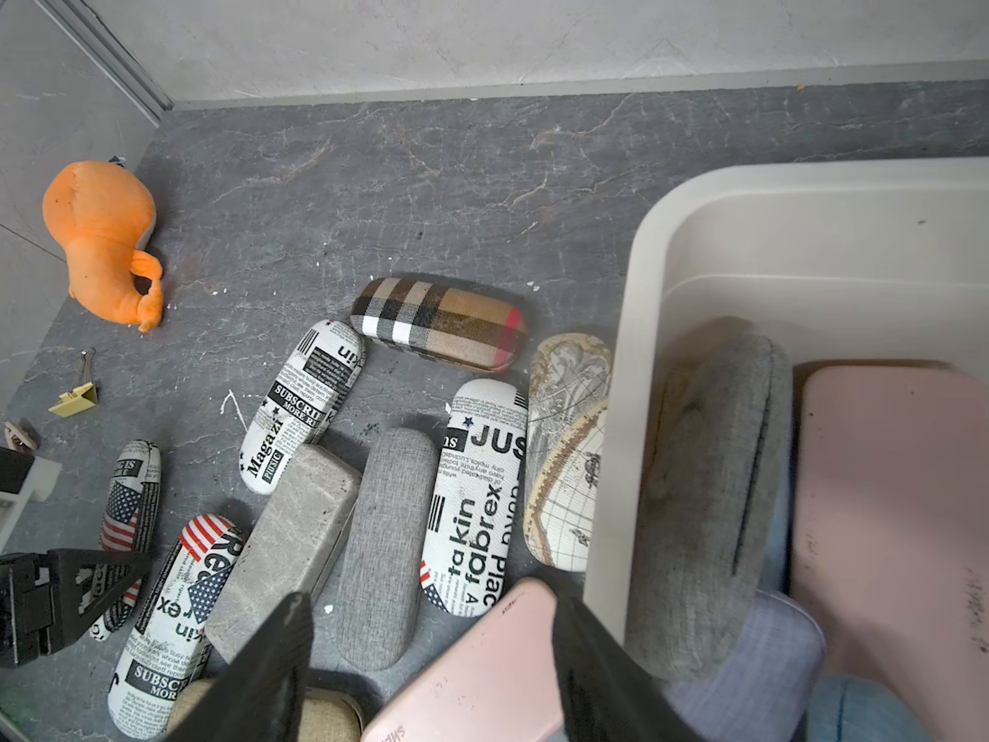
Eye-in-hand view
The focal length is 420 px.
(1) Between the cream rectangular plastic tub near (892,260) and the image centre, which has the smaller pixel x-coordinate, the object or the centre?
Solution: The centre.
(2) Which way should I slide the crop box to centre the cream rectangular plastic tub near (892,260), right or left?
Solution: Right.
